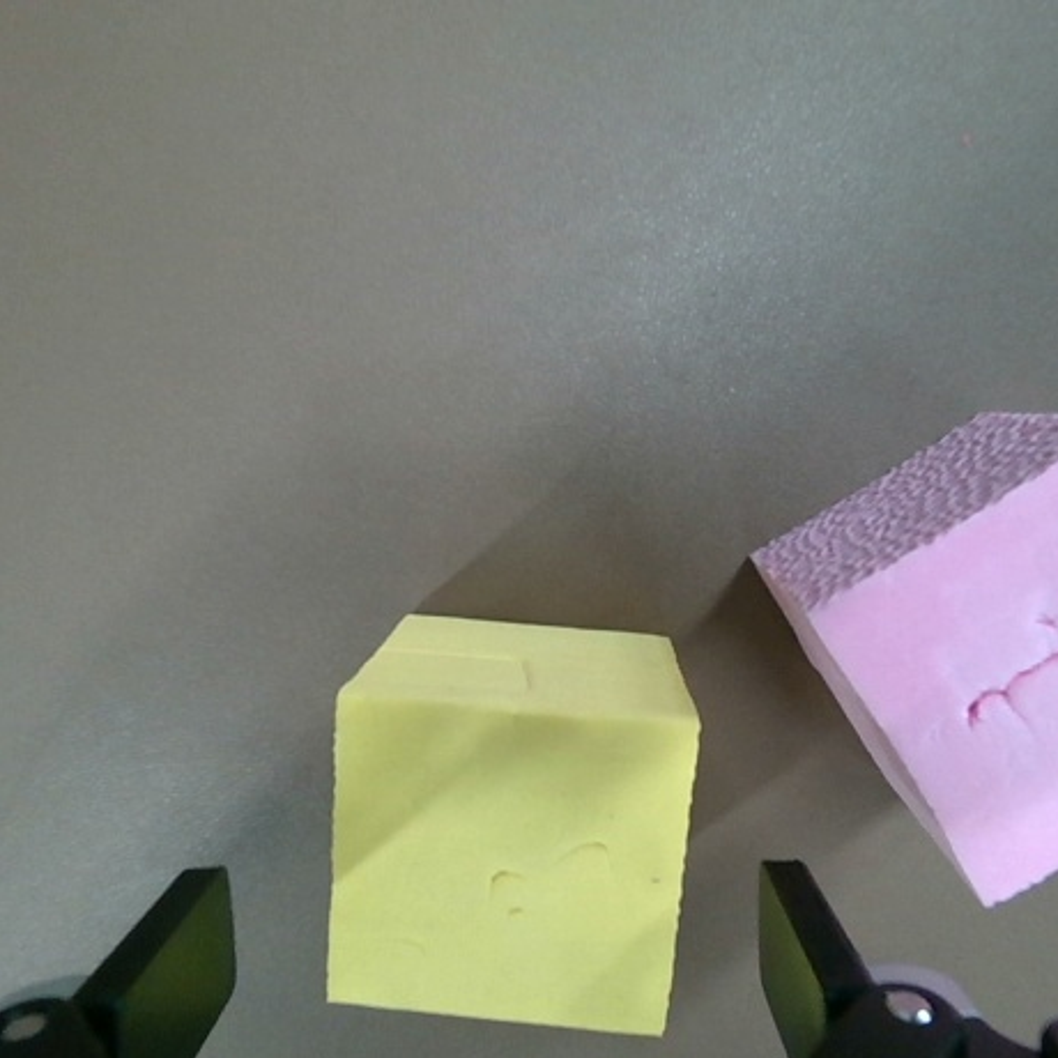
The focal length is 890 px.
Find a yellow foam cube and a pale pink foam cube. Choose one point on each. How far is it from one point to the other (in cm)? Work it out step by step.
Yellow foam cube: pixel (516, 760), depth ≈ 15.1 cm
Pale pink foam cube: pixel (1013, 610), depth ≈ 14.3 cm
Difference in the image plane ≈ 8.5 cm
Depth difference = 15.1 - 14.3 = 0.8 cm
Total distance = sqrt(difference in the image plane^2 + depth difference^2) = sqrt(8.5^2 + 0.8^2) = 8.5 cm
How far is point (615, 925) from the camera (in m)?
0.155
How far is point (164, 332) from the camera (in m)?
0.201
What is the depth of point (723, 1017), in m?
0.221
